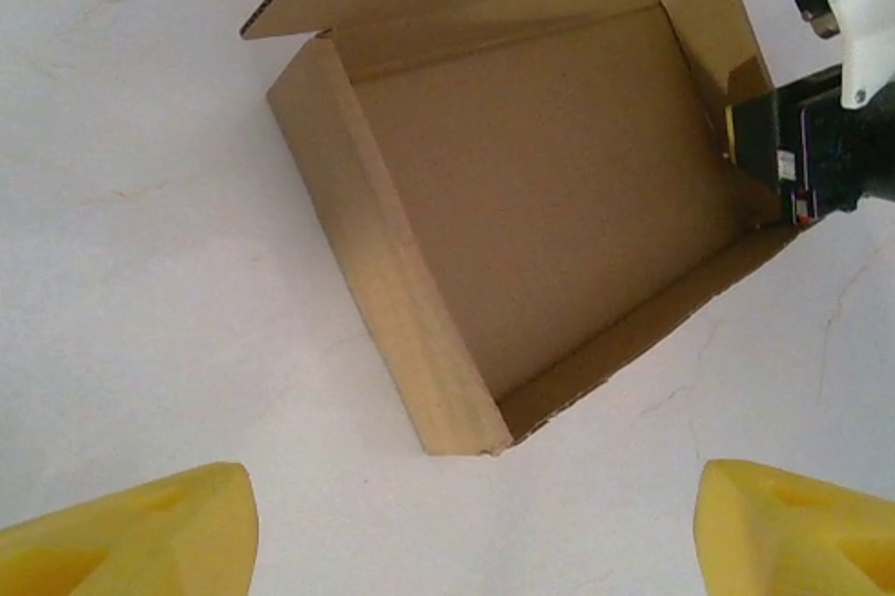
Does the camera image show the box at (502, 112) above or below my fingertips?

above

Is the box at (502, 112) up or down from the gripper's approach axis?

down

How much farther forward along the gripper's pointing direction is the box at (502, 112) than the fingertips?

~275 mm

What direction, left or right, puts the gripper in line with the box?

right

